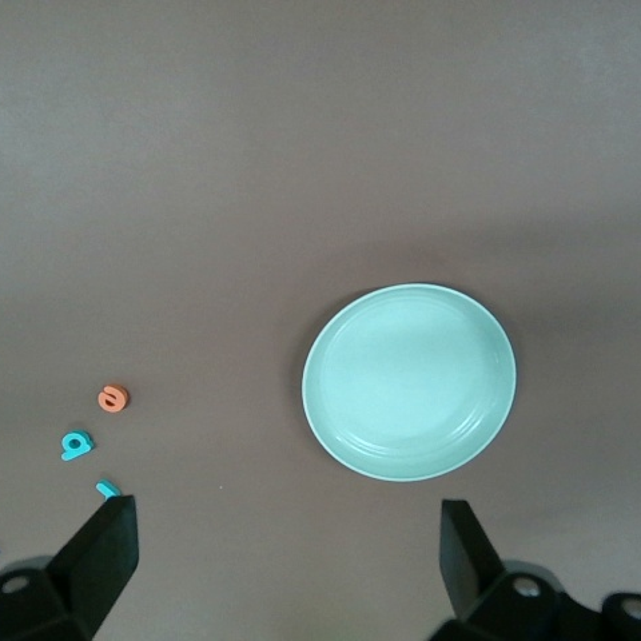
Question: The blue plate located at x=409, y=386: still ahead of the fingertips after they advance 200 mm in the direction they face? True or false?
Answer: true

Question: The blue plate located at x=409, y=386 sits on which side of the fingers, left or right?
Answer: right

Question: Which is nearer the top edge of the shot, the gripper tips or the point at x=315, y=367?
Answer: the point at x=315, y=367

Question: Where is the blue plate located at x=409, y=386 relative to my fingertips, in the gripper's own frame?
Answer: right: 93 mm; down: 41 mm; forward: 332 mm

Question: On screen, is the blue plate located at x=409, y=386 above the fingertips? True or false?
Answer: true

